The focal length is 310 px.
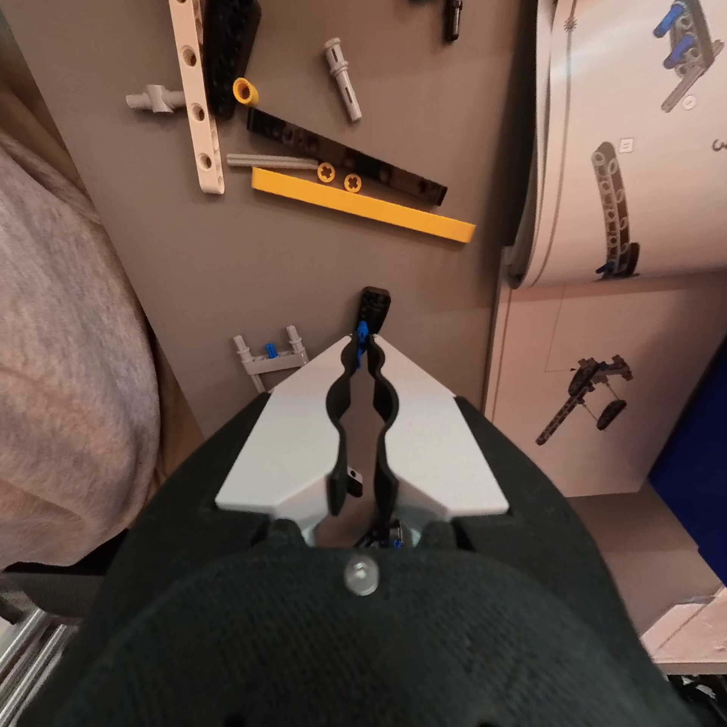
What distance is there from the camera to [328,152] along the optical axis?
12.7 cm

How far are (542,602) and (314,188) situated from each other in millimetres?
151

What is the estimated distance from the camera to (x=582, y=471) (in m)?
0.229

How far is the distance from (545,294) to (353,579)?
0.163 meters

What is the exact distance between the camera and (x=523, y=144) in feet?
0.429

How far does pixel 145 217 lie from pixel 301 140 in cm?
8.5

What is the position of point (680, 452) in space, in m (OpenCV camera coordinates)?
(0.214, 0.060, 0.206)

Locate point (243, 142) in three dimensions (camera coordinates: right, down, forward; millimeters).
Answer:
(-52, -95, 131)

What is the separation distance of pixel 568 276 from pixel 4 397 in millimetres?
250

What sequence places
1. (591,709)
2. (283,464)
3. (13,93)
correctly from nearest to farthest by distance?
(591,709), (283,464), (13,93)

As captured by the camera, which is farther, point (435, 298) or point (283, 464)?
point (435, 298)

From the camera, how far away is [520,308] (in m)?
0.164

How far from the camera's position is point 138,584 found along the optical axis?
0.170 ft

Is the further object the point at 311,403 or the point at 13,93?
the point at 13,93

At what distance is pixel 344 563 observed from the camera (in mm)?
52

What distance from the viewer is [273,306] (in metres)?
0.169

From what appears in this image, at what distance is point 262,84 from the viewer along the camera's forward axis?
121mm
